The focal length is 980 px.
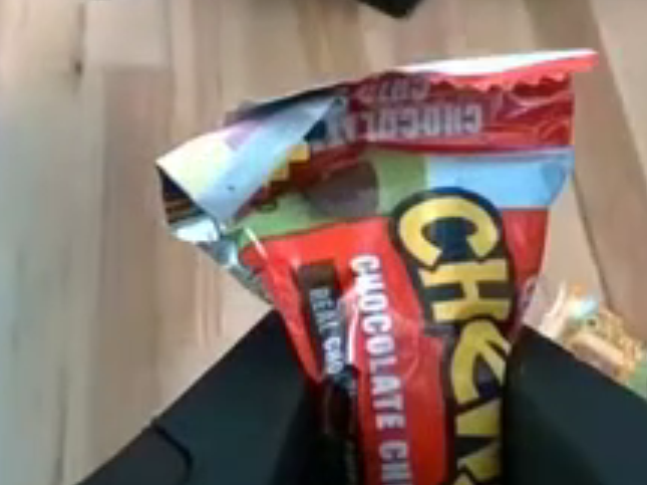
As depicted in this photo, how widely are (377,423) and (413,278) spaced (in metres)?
0.013

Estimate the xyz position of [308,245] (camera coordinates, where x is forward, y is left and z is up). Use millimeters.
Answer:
(90, 1, 0)

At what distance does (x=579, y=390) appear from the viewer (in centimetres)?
8.3

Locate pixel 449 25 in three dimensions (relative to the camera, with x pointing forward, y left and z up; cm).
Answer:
(59.8, -7.8, 13.4)

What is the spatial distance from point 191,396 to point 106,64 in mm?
501

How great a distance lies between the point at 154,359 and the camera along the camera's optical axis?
1.533 feet

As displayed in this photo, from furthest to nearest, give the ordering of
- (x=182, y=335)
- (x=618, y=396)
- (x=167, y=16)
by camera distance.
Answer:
(x=167, y=16) → (x=182, y=335) → (x=618, y=396)

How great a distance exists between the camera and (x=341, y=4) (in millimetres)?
600

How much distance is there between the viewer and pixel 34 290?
1.569 ft

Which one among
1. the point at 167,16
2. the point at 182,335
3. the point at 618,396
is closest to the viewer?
the point at 618,396

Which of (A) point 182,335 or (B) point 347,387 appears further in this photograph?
(A) point 182,335

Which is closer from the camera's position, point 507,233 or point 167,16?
point 507,233

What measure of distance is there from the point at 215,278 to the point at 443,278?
410 mm

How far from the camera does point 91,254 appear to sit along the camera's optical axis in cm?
49.2

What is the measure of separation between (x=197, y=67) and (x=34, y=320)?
0.586 ft

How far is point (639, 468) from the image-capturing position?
7.0cm

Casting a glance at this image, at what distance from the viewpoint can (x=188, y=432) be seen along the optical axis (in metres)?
0.074

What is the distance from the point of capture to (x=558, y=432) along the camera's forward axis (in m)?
0.076

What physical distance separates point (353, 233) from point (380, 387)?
1.4cm

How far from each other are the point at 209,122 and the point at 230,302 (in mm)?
113

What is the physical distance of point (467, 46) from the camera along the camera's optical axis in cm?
59.0

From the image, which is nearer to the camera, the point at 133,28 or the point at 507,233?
the point at 507,233

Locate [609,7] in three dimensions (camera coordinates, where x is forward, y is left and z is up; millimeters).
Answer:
(623, -185, 152)
